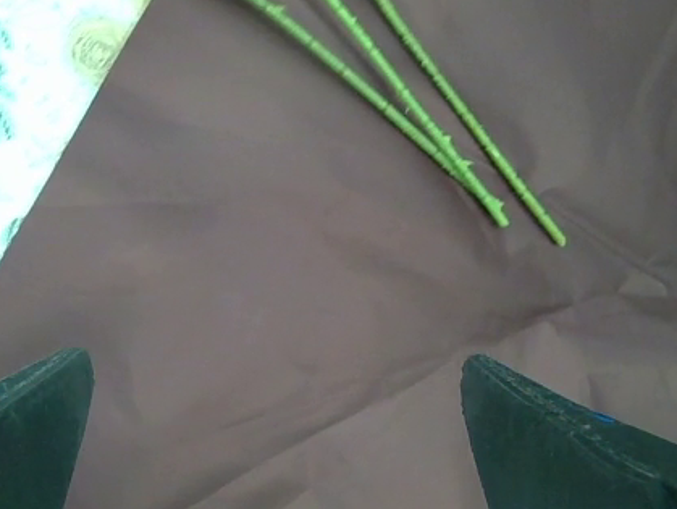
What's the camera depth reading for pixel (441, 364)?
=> approx. 37.1 cm
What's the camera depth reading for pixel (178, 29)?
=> approx. 31.6 cm
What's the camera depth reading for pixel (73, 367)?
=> approx. 13.3 cm
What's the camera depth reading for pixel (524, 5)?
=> approx. 37.4 cm
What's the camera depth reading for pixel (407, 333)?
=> approx. 36.3 cm
